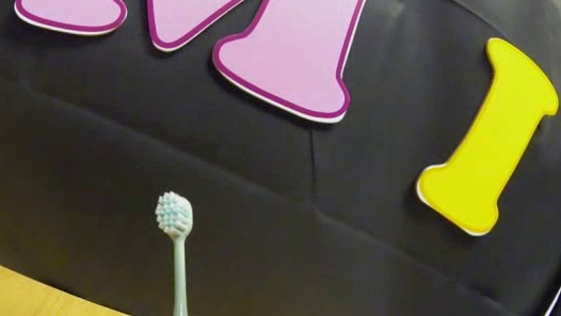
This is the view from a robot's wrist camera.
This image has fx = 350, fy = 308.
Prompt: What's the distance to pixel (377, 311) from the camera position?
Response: 43.0 cm.

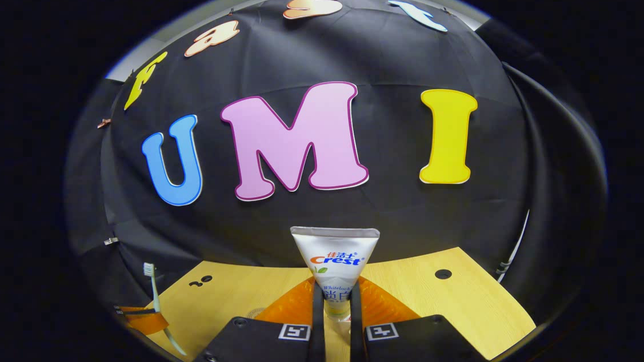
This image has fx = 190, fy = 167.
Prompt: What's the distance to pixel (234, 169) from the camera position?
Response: 46.6 cm.

